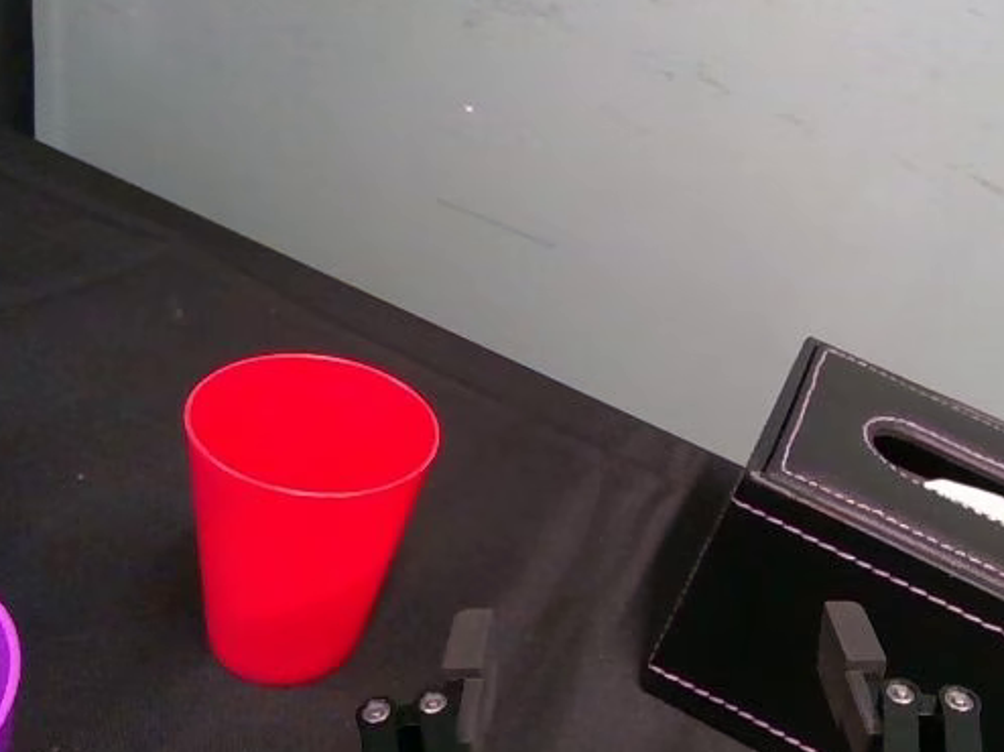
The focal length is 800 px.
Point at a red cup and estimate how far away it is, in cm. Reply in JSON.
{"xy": [311, 446], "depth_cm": 25.1}
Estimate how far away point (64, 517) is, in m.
0.258
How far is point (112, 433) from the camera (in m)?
0.296
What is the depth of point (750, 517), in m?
0.231
